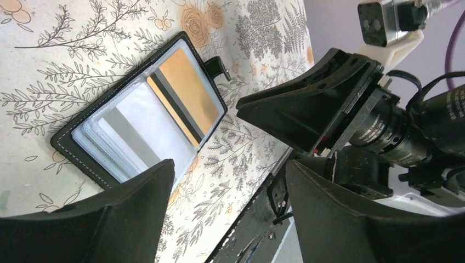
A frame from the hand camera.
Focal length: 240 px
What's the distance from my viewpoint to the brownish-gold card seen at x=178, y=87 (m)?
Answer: 0.225 m.
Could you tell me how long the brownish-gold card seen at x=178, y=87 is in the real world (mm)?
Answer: 85 mm.
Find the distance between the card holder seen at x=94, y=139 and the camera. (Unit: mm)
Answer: 162 mm.
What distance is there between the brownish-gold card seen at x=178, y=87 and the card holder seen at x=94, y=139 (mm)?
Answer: 91 mm.
